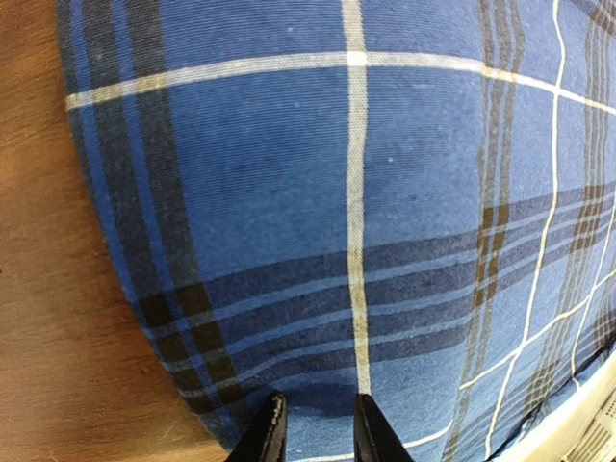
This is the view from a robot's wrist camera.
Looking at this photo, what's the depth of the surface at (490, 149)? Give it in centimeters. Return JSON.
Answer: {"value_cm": 9.0}
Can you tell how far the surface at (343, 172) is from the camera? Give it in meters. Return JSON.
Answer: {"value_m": 0.071}
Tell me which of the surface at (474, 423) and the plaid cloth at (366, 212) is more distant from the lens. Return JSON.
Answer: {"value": "surface at (474, 423)"}
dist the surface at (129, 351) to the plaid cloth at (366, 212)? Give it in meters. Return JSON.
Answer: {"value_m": 0.069}
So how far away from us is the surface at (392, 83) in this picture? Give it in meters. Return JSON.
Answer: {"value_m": 0.066}
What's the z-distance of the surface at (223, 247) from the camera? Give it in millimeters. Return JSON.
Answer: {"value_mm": 68}
